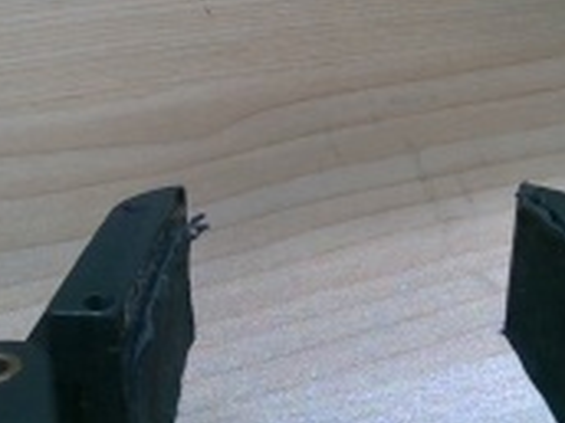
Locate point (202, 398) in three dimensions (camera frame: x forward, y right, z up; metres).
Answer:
(0.142, -0.016, -0.037)

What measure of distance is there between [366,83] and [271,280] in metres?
0.06

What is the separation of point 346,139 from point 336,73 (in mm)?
23

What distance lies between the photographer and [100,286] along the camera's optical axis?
0.249ft

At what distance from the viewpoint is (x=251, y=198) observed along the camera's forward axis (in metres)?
0.17

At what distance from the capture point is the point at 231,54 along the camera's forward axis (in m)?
0.20

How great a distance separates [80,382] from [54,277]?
0.09 m

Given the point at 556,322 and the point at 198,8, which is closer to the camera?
the point at 556,322

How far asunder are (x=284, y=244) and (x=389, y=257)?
2.4cm

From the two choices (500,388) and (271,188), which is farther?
(271,188)

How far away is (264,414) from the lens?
0.462 feet

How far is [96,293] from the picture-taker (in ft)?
0.24

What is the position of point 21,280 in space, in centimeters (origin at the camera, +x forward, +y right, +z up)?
(15.5, -5.7, -1.5)

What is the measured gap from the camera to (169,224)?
0.303ft

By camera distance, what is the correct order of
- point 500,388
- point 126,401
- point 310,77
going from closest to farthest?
1. point 126,401
2. point 500,388
3. point 310,77

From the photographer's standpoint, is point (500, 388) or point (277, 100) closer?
point (500, 388)

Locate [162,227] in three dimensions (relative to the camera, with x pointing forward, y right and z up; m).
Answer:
(0.090, -0.015, -0.002)

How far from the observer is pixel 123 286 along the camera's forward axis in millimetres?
75

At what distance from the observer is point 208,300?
0.15 metres

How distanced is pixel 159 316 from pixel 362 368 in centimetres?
7.2

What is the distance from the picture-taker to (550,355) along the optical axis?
9.3cm

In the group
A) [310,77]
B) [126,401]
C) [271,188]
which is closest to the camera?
[126,401]

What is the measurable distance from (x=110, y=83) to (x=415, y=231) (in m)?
0.09
